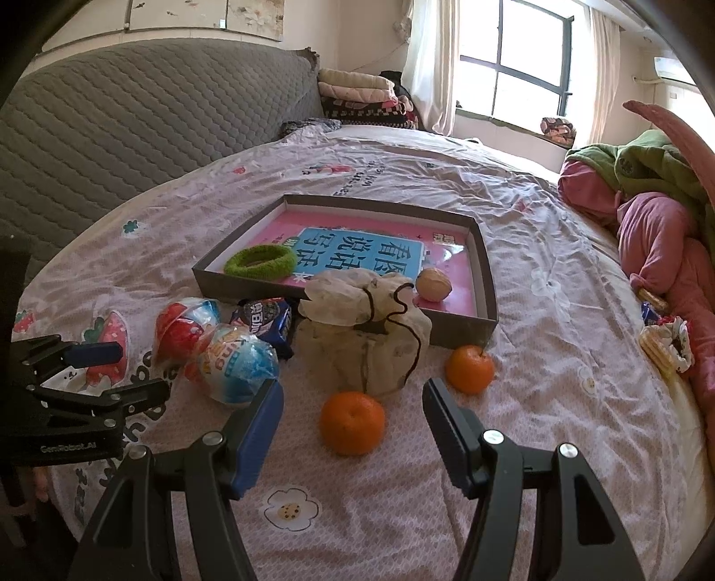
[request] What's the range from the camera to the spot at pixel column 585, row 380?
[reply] Approx. 18.9 cm
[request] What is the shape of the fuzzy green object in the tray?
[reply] The fuzzy green object is ring-shaped.
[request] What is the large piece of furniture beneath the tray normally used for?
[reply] It is a bed, which is normally used for sleeping or resting.
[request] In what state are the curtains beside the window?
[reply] The curtains are drawn open, leaving the window uncovered.
